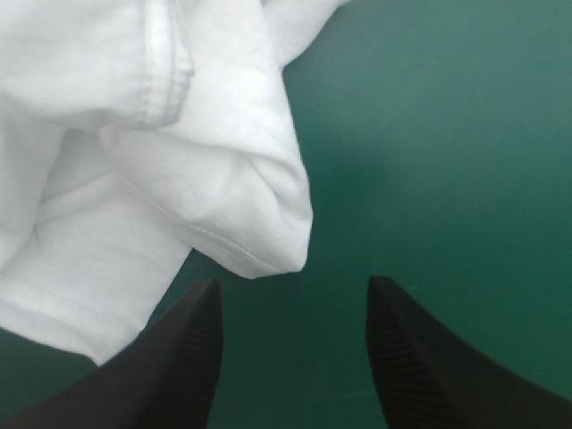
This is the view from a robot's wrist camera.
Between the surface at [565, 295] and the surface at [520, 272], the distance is 23 mm.
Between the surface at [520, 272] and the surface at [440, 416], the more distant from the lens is the surface at [520, 272].
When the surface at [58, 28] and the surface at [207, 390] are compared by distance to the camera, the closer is the surface at [58, 28].
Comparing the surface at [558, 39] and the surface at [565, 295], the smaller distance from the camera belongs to the surface at [558, 39].
